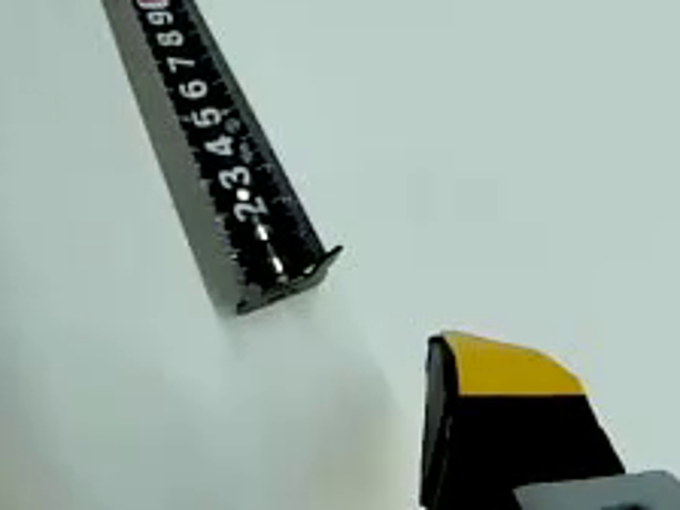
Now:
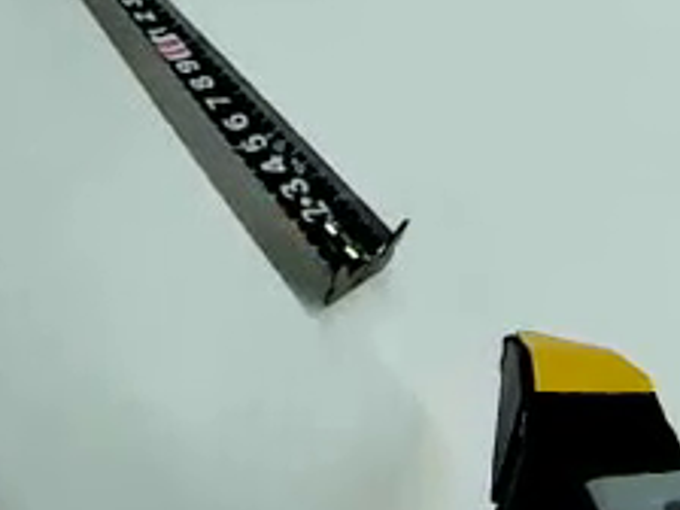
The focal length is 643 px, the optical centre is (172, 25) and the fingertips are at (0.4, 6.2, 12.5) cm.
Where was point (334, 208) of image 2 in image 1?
[271, 210]
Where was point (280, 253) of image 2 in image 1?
[204, 248]
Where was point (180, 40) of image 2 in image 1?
out of view
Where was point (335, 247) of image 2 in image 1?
[260, 255]
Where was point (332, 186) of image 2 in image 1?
[276, 184]
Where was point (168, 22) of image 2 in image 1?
out of view
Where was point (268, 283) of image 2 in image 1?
[190, 278]
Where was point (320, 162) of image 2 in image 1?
[269, 154]
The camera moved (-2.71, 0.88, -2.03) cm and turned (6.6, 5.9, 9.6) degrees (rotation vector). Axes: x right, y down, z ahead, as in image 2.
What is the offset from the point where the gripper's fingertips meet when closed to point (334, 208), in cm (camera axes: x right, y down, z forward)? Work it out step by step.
Match in image 1: (271, 210)
Lens distortion: small
Without the rotation = (271, 210) rotated by (-6.6, -5.9, -9.6) degrees = (243, 276)
Shift in x = 243 − 334 = -91 px
Pixels from centre = 243 − 172 = 71 px
Depth = (focal length × move right − pixels from centre × move ahead) / shift = (643 × (-2.71) − 71 × (-2.03)) / (-91) = (-1742.53 − (-144.13)) / (-91) = -1598.4 / (-91) = 17.6 cm
Right of the camera ≈ 4.7 cm
Down from the camera ≈ 5.3 cm
From the fingertips = (right, down, depth) − fingertips = (4.7, 5.3, 17.6) − (0.4, 6.2, 12.5) = (4.3, -0.9, 5.1) cm
Would the fingertips close on that exact spot? no
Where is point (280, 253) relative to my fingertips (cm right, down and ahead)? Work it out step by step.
Match in image 1: (204, 248)
Lens distortion: noticeable, but triangulation still works here
Without the rotation = (204, 248) rotated by (-6.6, -5.9, -9.6) degrees = (183, 330)
Shift in x = 183 − 280 = -97 px
Pixels from centre = 183 − 172 = 11 px
Depth = (focal length × move right − pixels from centre × move ahead) / shift = (643 × (-2.71) − 11 × (-2.03)) / (-97) = (-1742.53 − (-22.33)) / (-97) = -1720.2 / (-97) = 17.7 cm
Right of the camera ≈ 3.1 cm
Down from the camera ≈ 6.6 cm
From the fingertips = (right, down, depth) − fingertips = (3.1, 6.6, 17.7) − (0.4, 6.2, 12.5) = (2.7, 0.4, 5.2) cm
Would the fingertips close on that exact spot? no
